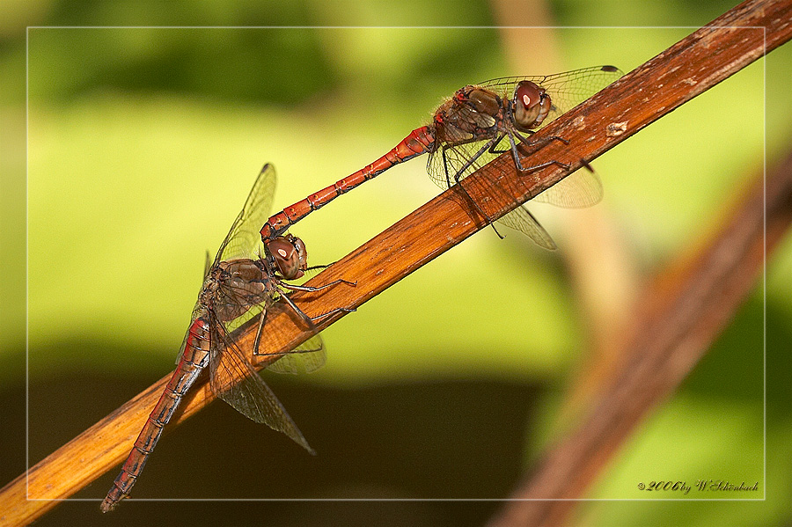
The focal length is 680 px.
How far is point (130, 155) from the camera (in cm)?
9.3
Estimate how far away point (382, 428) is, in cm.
9.7
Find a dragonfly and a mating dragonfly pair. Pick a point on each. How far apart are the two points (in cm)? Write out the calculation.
Dragonfly: pixel (482, 142), depth ~ 8.5 cm
Mating dragonfly pair: pixel (284, 252), depth ~ 7.8 cm
Difference across the image ~ 2.8 cm
Depth difference = 8.5 - 7.8 = 0.7 cm
Straight-line distance = sqrt(difference across the image**2 + depth difference**2) = sqrt(2.8**2 + 0.7**2) = 2.9 cm
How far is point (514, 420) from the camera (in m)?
0.10
